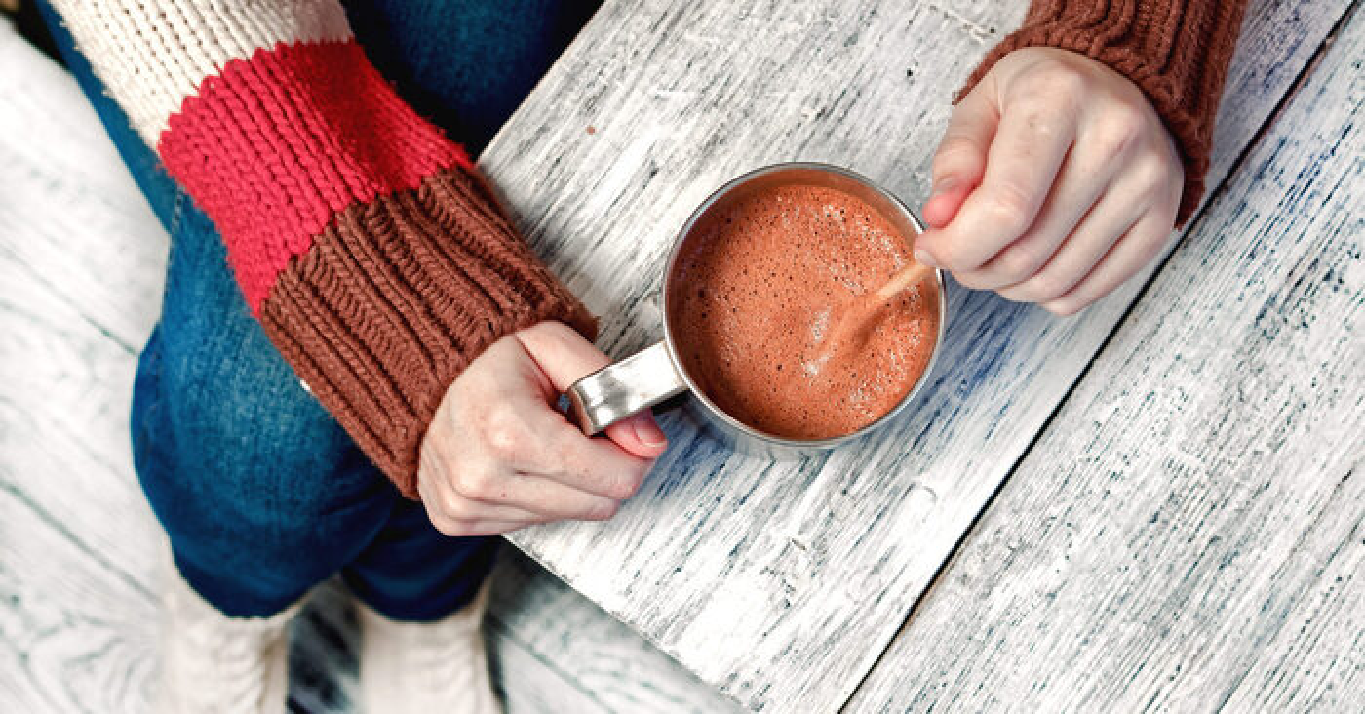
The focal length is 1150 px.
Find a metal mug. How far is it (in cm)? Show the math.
Location: (663, 356)
Edge pixels: (585, 434), (894, 196)
Apparent size = sqrt((894 - 585)^2 + (434 - 196)^2) = 390 px
Physical size ≈ 11.5 cm
Depth = focal length * physical size / apparent size = 1150 * 11.5 / 390 = 33.9 cm
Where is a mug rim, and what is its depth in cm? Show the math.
Location: (673, 342)
Edge pixels: (734, 178), (855, 437)
Apparent size = sqrt((855 - 734)^2 + (437 - 178)^2) = 286 px
Physical size ≈ 8.5 cm
Depth = focal length * physical size / apparent size = 1150 * 8.5 / 286 = 34.2 cm
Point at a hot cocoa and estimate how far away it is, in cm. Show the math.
Location: (788, 309)
Edge pixels: (693, 229), (903, 396)
Apparent size = sqrt((903 - 693)^2 + (396 - 229)^2) = 268 px
Physical size ≈ 8.6 cm
Depth = focal length * physical size / apparent size = 1150 * 8.6 / 268 = 36.9 cm
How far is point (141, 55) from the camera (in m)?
0.385
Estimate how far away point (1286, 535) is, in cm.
39.4
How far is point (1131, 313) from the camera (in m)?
0.402
